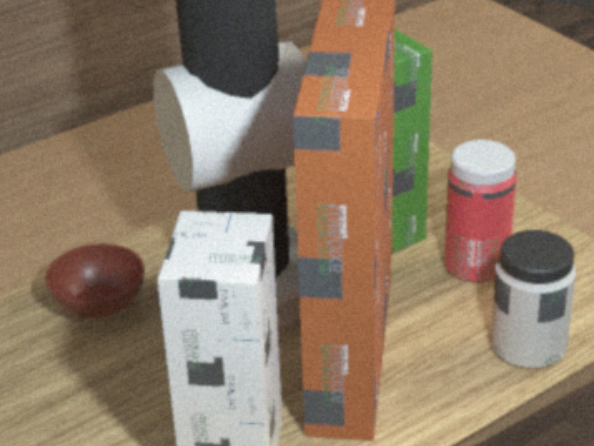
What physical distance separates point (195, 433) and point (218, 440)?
0.059ft

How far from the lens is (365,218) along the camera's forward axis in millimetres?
928

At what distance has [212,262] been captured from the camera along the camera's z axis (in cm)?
90.9

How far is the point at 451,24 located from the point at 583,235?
0.475 m

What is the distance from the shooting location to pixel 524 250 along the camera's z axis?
42.49 inches

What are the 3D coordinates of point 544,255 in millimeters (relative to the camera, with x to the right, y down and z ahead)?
(202, 26, 1073)

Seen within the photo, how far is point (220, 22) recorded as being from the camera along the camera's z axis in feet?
3.373

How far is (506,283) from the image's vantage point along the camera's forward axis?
3.532 feet

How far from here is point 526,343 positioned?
1097 mm

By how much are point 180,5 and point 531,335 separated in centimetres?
39.4

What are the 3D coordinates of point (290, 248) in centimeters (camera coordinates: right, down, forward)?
(-0.6, 2.4, 121.1)

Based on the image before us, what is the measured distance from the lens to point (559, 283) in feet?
3.508

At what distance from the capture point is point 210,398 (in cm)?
95.4

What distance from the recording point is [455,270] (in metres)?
1.215

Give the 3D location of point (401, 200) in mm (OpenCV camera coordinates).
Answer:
(98, -21, 1229)
